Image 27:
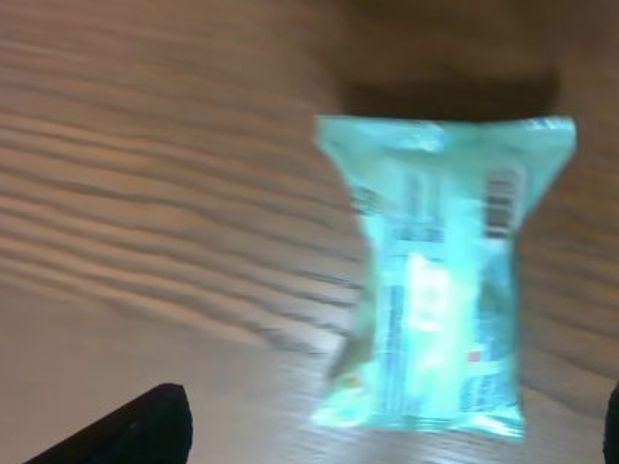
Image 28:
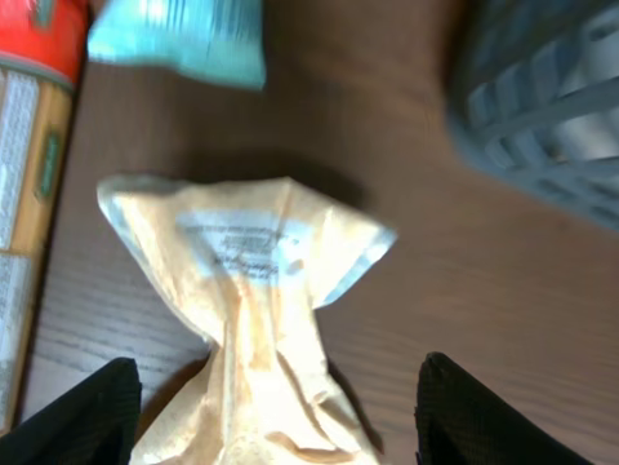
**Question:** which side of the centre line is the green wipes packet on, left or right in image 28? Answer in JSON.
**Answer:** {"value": "left"}

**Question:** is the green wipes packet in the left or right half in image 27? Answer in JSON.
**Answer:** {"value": "right"}

